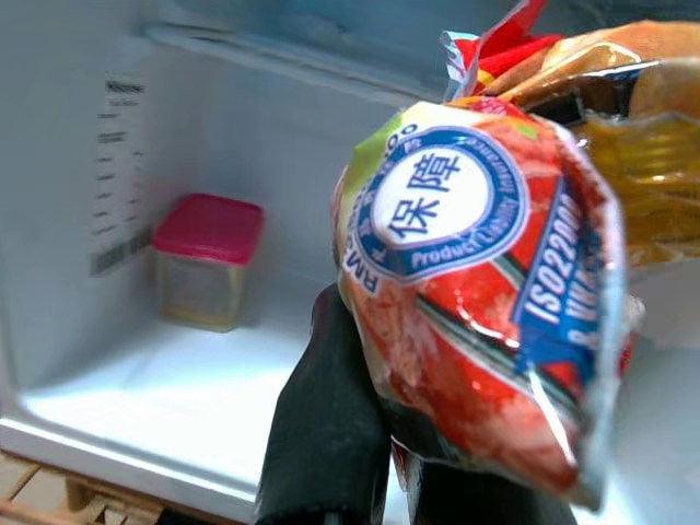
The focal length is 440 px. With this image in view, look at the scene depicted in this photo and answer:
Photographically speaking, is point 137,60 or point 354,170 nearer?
point 354,170

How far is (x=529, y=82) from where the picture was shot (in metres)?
0.064

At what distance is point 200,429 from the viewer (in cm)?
25.1

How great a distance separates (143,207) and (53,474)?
0.156 m

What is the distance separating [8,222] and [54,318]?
0.065m

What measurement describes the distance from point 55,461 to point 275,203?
0.216m

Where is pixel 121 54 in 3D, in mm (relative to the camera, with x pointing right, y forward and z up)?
(-110, 213, 97)

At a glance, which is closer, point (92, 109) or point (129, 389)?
point (92, 109)

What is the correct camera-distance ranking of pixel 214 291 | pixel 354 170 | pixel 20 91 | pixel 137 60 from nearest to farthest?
pixel 354 170, pixel 20 91, pixel 137 60, pixel 214 291

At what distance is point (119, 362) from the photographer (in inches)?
10.73

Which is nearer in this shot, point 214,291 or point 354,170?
point 354,170

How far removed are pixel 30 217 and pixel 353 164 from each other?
0.608 ft

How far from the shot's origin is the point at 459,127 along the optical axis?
6.0 cm

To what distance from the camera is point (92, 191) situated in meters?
0.225

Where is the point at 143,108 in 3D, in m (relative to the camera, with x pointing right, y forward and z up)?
(-0.113, 0.243, 0.081)

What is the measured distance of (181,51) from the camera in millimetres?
256

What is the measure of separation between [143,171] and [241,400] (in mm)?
151

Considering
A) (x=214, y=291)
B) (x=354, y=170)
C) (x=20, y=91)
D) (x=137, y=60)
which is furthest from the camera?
(x=214, y=291)

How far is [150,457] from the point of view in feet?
0.759

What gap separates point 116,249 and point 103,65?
0.342 ft

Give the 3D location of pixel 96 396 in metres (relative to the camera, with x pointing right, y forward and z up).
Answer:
(-0.144, 0.251, -0.080)

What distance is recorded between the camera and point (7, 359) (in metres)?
0.213

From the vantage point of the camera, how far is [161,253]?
0.923ft
